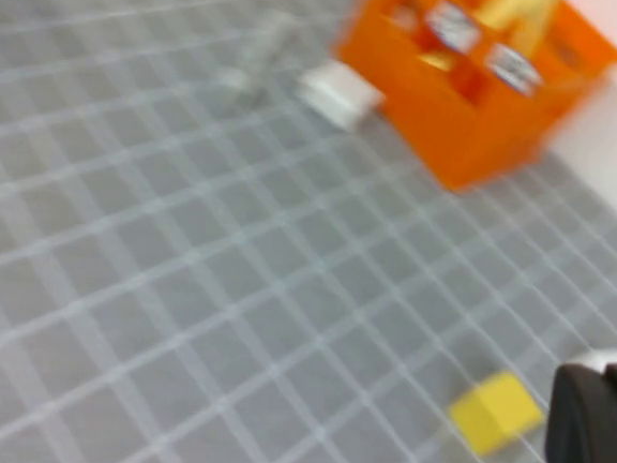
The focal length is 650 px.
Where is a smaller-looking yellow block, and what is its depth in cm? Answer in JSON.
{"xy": [496, 411], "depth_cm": 40.9}
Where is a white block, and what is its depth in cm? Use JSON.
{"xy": [332, 89], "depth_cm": 55.3}
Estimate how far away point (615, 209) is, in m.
0.642
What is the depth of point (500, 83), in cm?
50.1
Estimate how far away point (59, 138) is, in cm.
44.9
